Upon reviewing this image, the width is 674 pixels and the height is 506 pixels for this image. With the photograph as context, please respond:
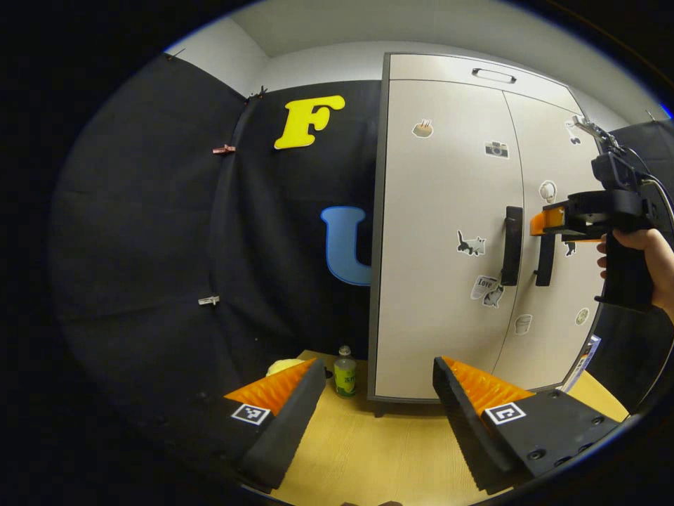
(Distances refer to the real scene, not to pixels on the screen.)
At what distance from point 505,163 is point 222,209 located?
3.031ft

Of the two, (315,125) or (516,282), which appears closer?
(516,282)

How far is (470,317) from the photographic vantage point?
328 millimetres

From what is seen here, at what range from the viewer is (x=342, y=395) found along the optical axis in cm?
56.0

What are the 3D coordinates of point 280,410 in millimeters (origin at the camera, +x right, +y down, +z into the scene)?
(-32, 83, 80)

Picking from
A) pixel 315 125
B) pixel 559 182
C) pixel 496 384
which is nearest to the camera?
pixel 496 384

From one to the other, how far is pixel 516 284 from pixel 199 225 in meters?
0.979

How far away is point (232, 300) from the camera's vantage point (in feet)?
2.847

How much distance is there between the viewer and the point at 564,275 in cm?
25.3

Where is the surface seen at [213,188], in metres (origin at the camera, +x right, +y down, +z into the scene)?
(-0.513, -0.291, 0.785)

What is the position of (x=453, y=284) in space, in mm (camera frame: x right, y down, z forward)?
(193, 60, 334)

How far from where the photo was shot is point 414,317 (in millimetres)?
362

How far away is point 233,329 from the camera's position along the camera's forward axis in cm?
88.3

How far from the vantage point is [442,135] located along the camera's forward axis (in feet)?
1.030

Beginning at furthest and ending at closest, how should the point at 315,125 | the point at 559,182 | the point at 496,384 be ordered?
the point at 315,125 → the point at 559,182 → the point at 496,384

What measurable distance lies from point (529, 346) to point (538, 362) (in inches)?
2.65

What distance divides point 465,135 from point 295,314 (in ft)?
2.792

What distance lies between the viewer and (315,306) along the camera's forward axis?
83.2cm

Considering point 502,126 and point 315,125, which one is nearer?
point 502,126

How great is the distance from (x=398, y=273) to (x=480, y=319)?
0.181 meters

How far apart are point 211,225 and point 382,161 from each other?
75.2 centimetres

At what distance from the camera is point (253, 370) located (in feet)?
2.989

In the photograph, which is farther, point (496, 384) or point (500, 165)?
point (500, 165)
